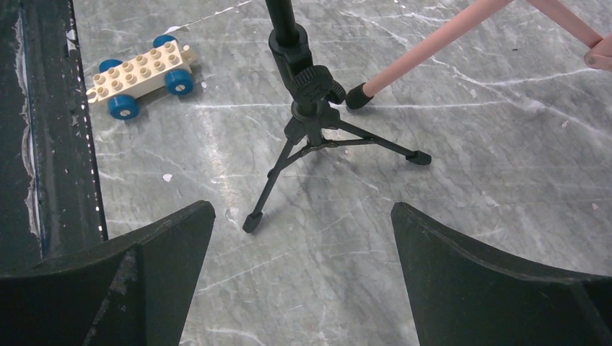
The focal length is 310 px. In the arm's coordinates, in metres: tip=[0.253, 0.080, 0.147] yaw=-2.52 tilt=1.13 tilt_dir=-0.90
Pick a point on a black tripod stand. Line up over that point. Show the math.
Black tripod stand: at (315, 90)
Spot straight below the gripper: (323, 232)
Offset right in the image ≈ 0.009 m (measured in the arm's xy plane; from this camera angle, the point appears left of the landing spot)
Offset up in the image ≈ 0.059 m
Image right, in the arm's axes = (cos(yaw), sin(yaw)) = (cos(-2.52), sin(-2.52)) = (-0.813, -0.582)
Image up, in the arm's axes = (-sin(yaw), cos(yaw)) = (0.582, -0.813)
Move = offset right · image right + offset up · image up = 0.009 · (-0.813, -0.582) + 0.059 · (0.582, -0.813) = (0.027, -0.053) m
New position = tip + move = (0.253, 0.080) + (0.027, -0.053) = (0.280, 0.027) m
Length of the move = √(0.027² + (-0.053)²) = 0.059 m
Already lined up (within 0.02 m)? 0.059 ≥ 0.02, so no
